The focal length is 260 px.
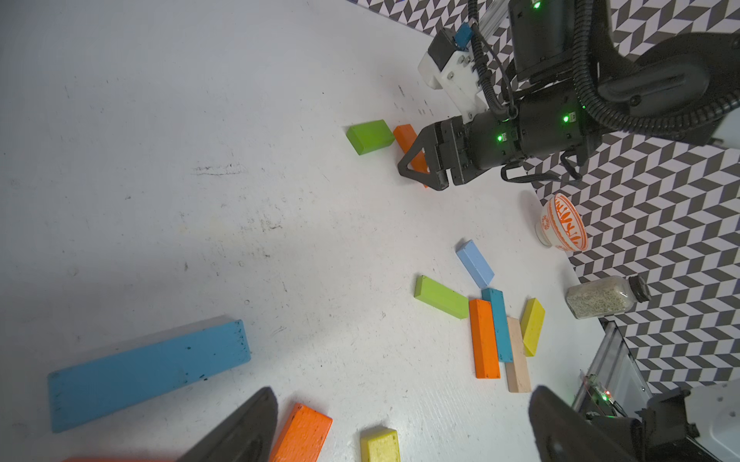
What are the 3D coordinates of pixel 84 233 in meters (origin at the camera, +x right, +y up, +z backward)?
(-0.195, 0.008, -0.164)

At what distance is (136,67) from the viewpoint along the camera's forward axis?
8.45 inches

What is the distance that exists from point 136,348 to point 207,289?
4.8cm

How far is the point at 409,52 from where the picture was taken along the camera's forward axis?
50.2 centimetres

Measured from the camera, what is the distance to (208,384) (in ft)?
0.566

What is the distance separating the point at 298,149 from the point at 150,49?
5.43 inches

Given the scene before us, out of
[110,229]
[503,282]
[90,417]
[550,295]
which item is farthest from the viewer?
[550,295]

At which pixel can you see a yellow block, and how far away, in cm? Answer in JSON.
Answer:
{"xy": [380, 444], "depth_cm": 20.9}

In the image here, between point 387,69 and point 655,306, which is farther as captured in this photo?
point 655,306

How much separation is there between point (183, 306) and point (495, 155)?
0.302 metres

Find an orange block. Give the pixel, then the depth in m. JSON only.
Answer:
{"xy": [300, 434], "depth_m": 0.182}

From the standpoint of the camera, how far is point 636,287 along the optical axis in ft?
1.393

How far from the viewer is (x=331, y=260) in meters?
0.254

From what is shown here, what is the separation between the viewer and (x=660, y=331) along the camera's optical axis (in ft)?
1.723

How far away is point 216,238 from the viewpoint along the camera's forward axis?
0.204 meters

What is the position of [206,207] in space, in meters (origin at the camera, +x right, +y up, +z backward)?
(-0.150, 0.029, -0.207)

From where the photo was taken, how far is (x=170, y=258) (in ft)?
0.602

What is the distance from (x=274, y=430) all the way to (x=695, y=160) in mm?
700

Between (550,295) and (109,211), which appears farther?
(550,295)
